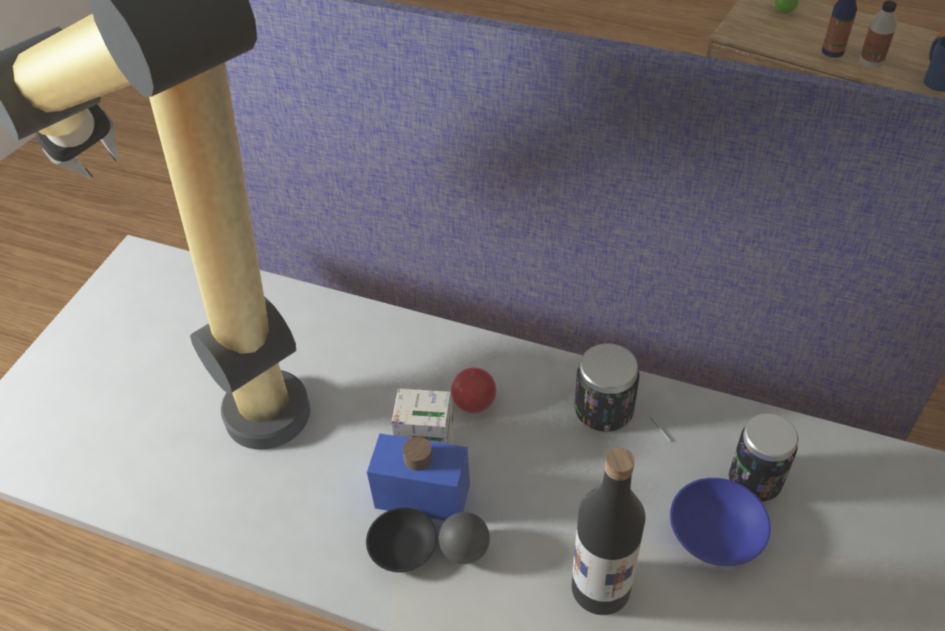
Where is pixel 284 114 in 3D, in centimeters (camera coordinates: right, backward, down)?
(-33.7, -168.9, -36.0)

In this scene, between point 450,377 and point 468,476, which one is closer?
point 468,476

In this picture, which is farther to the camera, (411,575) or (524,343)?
(524,343)

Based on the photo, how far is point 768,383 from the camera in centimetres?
174.0

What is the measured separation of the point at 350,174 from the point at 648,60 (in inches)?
24.83

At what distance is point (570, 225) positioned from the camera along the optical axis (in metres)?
1.63

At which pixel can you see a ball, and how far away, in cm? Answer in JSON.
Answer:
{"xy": [464, 538], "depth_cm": 119.5}

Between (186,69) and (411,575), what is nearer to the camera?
(186,69)

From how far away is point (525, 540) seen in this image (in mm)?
1259

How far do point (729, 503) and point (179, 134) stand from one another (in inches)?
33.35

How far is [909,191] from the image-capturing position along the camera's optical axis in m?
1.34

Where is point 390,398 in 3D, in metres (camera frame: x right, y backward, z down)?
(-0.123, -1.423, 0.126)

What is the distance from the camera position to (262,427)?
1.35 metres

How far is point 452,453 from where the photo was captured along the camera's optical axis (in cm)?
124.2

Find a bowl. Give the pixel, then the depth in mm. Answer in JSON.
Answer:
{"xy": [720, 522], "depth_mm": 1263}

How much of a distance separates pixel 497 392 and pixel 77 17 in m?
2.68

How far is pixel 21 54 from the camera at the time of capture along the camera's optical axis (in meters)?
1.06

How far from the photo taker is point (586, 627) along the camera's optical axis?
3.863ft

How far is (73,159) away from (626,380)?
0.81 meters
